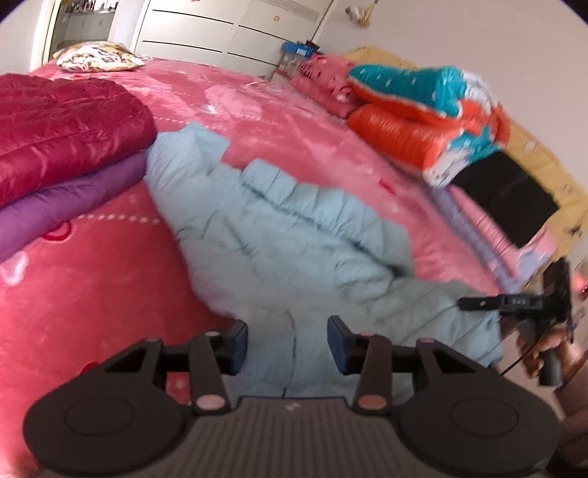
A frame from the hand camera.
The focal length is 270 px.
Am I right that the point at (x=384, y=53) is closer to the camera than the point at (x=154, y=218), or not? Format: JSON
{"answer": false}
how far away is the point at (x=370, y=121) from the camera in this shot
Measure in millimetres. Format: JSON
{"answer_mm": 1001}
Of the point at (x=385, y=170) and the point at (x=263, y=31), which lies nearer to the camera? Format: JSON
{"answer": "point at (x=385, y=170)"}
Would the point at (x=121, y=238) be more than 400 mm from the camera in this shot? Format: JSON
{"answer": false}
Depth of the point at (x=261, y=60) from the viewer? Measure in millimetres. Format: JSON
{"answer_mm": 2043}
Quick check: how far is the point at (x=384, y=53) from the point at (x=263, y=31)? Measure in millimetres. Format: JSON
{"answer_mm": 1149}
